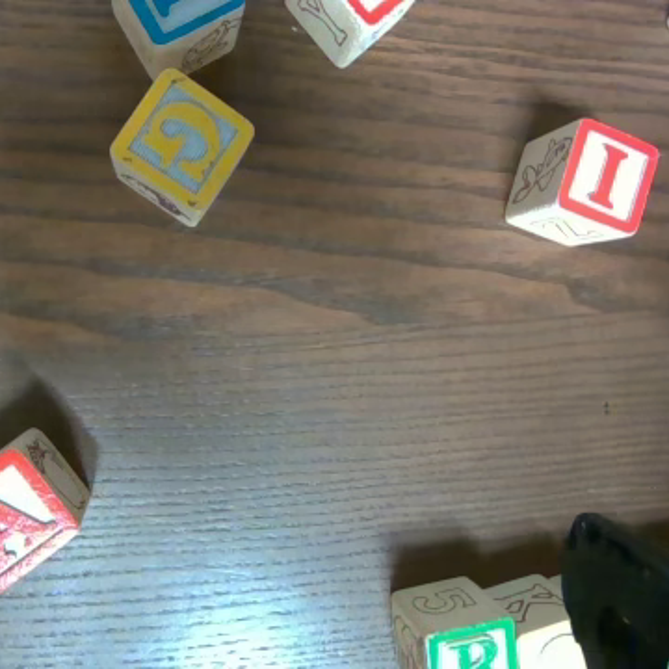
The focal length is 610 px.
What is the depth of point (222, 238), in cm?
20.0
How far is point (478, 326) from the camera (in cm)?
21.6
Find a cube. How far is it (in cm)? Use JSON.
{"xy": [23, 495], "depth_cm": 16.2}
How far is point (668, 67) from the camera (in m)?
0.226
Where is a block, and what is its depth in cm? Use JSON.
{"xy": [183, 140], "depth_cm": 16.6}
